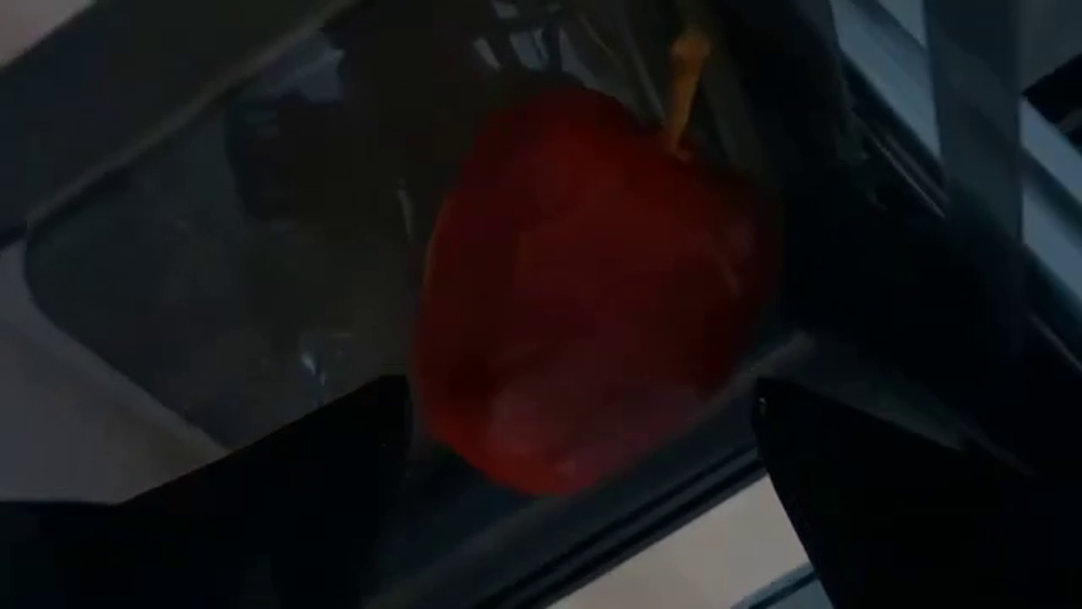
true width of the red apple (millimeters) ... 64
